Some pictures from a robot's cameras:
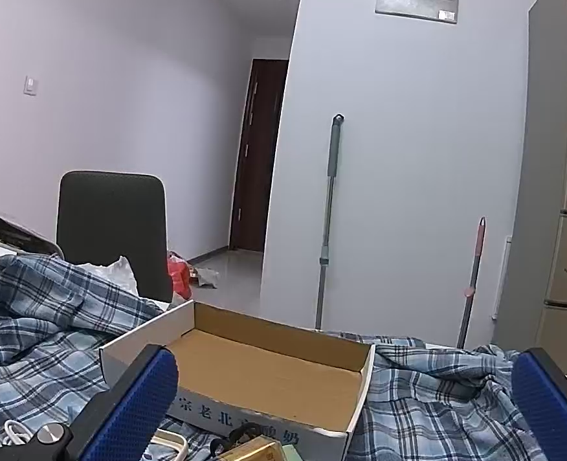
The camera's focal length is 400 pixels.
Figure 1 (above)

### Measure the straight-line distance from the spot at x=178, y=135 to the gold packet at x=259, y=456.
It's about 3.21 metres.

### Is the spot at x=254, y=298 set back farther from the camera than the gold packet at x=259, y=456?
yep

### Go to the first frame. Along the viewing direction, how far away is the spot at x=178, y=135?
Close to 3.16 metres.

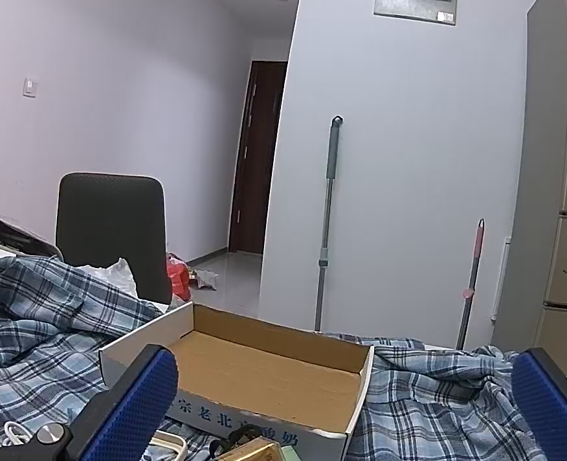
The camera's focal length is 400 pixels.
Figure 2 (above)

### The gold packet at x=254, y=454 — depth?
0.20 metres.

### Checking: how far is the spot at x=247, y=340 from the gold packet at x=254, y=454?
It's about 0.29 metres.

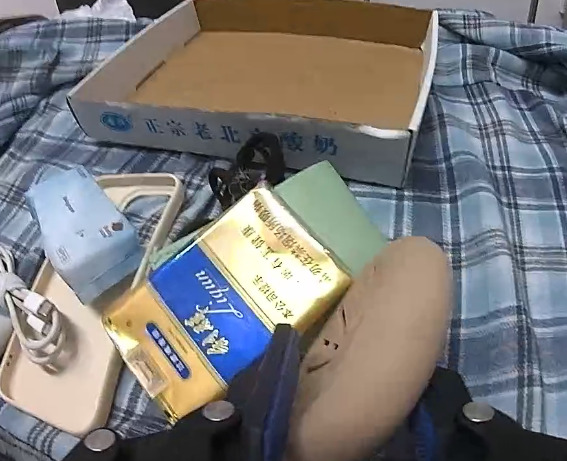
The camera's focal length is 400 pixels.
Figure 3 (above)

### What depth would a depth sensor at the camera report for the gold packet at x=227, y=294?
The camera is 0.14 metres from the gold packet at x=227, y=294.

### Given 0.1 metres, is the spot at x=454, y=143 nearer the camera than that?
nope

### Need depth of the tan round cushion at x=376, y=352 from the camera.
The camera is 0.08 metres from the tan round cushion at x=376, y=352.

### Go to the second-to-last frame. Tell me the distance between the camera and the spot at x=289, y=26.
It's about 3.80 metres away.

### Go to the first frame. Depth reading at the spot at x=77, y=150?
It's 2.07 metres away.

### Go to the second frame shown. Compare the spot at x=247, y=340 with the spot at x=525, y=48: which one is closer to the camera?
Should be the spot at x=247, y=340.

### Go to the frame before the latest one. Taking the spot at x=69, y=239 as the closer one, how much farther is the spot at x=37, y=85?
Looks like 0.52 metres.

